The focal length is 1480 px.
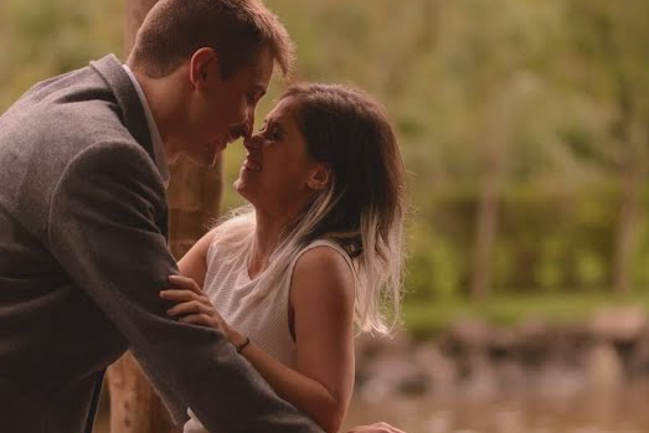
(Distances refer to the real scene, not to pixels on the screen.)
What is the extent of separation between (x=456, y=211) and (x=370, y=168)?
50.2 ft

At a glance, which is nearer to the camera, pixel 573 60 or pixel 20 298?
pixel 20 298

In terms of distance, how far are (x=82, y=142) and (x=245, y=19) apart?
38 cm

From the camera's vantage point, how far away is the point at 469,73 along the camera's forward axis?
1656cm

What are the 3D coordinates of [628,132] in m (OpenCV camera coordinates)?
(3.78, -1.05, 18.57)

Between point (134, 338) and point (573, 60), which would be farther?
point (573, 60)

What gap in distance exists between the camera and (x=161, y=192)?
2.28 meters

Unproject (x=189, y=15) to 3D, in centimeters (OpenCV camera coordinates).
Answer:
(-22, -33, 242)

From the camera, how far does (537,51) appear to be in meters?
16.8

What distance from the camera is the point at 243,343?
7.81ft

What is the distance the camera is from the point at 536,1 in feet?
55.3

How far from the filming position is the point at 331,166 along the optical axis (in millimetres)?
2602

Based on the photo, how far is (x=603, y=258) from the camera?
19.4m

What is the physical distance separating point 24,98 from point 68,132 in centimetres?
23

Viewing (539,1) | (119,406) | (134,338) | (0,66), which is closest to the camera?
(134,338)

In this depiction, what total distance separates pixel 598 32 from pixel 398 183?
1529 cm

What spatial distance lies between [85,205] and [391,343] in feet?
40.5

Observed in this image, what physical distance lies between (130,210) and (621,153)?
677 inches

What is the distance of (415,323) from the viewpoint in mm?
15368

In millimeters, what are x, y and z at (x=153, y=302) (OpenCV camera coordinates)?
(-256, 128, 2198)

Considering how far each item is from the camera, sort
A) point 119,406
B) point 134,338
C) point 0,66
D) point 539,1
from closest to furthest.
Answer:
point 134,338, point 119,406, point 0,66, point 539,1

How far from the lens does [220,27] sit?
94.6 inches

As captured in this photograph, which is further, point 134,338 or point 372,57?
point 372,57
